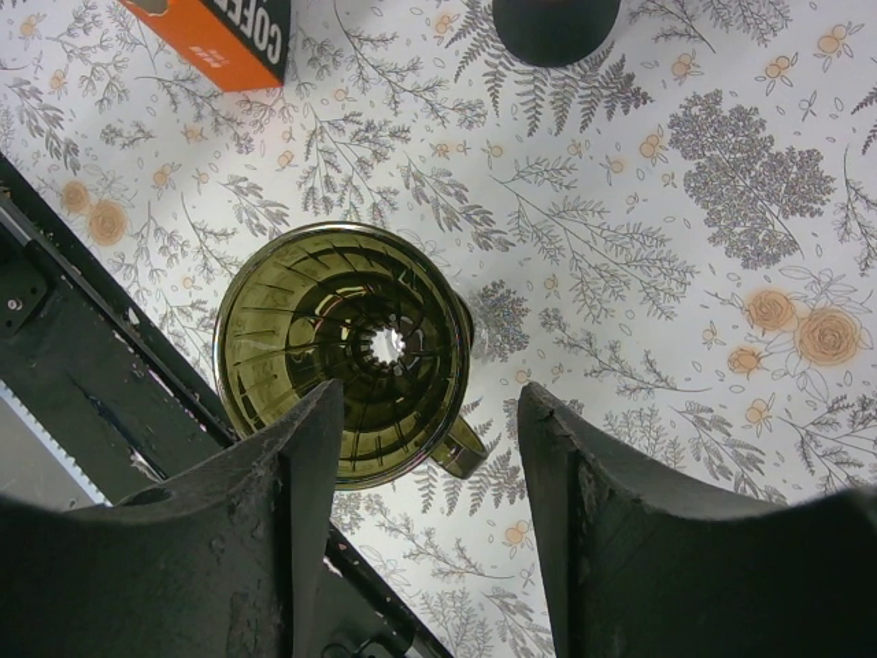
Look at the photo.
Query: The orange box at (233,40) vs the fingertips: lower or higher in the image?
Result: Higher
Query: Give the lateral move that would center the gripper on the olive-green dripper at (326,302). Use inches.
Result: Left by 1.9in
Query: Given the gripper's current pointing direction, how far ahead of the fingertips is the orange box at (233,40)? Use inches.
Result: 11.8in
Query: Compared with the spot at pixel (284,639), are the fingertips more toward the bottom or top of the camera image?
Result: Top
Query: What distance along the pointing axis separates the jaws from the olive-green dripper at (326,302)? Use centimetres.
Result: 9.4cm
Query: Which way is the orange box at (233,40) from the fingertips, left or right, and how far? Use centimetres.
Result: Left by 13.1cm
